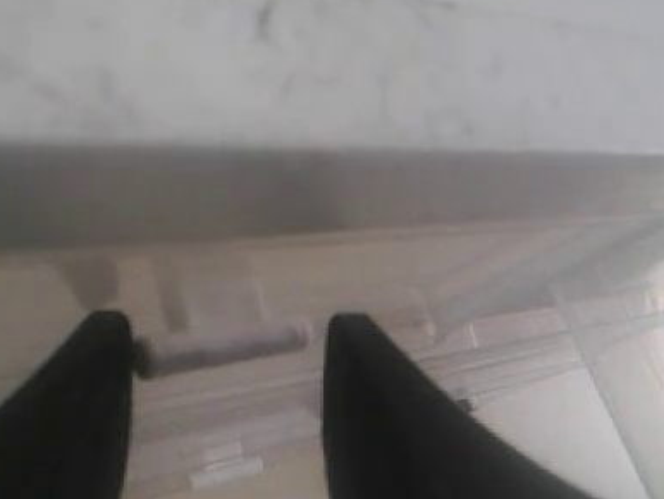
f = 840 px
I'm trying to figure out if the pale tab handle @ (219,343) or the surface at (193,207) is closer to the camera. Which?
Should be the surface at (193,207).
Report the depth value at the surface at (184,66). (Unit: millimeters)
It's 66 millimeters away.
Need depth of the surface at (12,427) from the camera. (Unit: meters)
Its depth is about 0.081 meters.
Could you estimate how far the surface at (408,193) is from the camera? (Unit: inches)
Approximately 3.5 inches.
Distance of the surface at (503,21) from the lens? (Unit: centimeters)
Around 9.7 centimeters.
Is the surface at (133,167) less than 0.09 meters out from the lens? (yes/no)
Yes.
